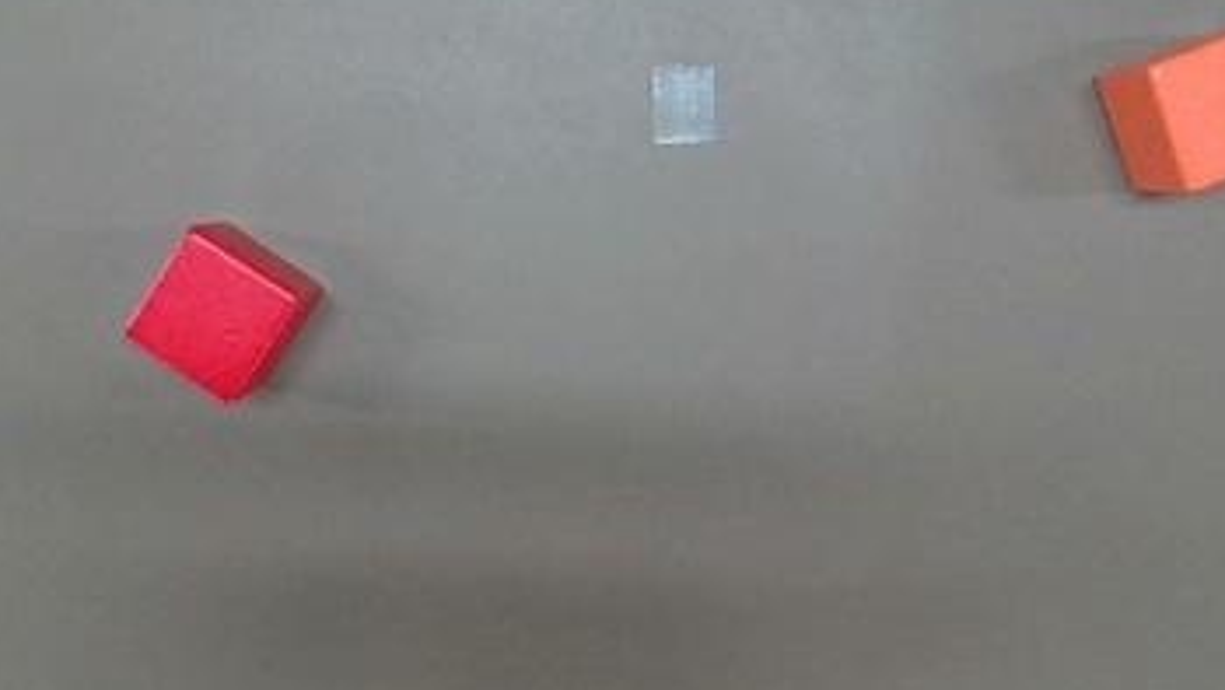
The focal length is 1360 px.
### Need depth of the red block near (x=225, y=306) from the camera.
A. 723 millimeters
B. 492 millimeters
B.

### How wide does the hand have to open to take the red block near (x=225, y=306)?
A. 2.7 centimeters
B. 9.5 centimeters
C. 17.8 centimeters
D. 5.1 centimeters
D.

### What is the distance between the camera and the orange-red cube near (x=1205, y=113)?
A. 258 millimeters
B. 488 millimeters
B.

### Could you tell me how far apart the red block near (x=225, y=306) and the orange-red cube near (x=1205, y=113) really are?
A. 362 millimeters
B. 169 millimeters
A.

